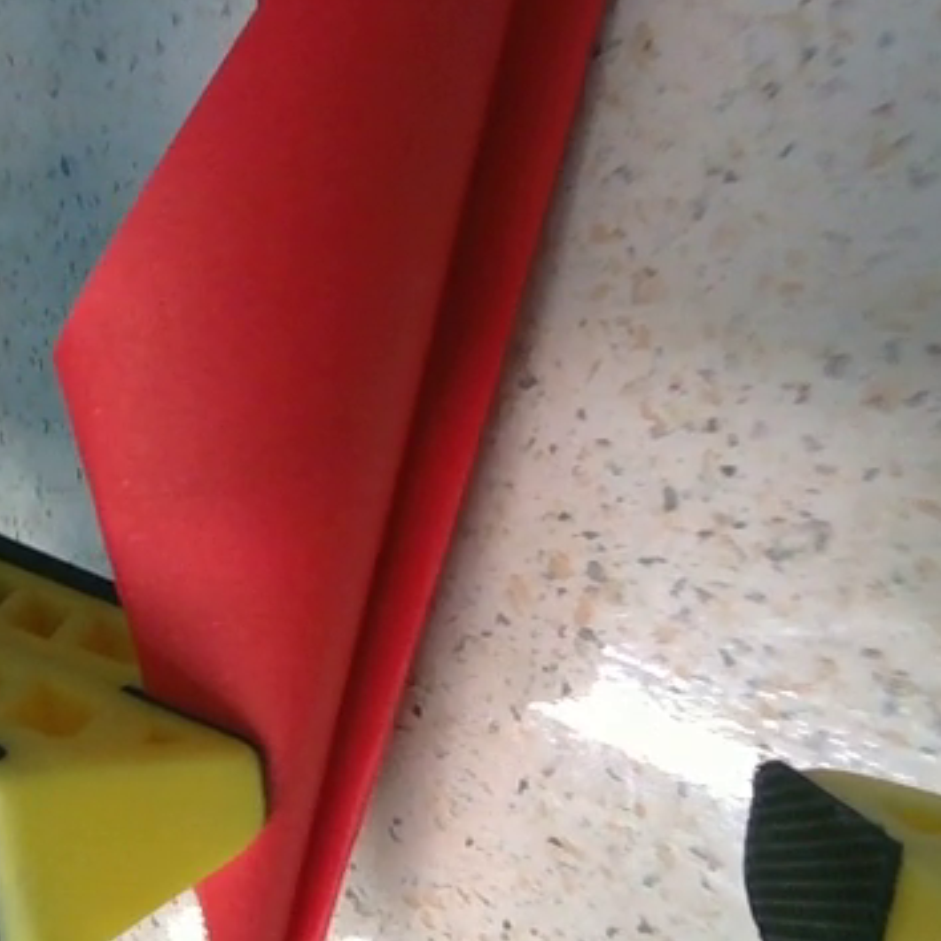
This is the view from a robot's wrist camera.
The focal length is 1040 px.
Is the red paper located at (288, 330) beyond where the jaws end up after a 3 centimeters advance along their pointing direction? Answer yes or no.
yes
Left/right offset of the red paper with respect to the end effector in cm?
left: 1.0 centimeters
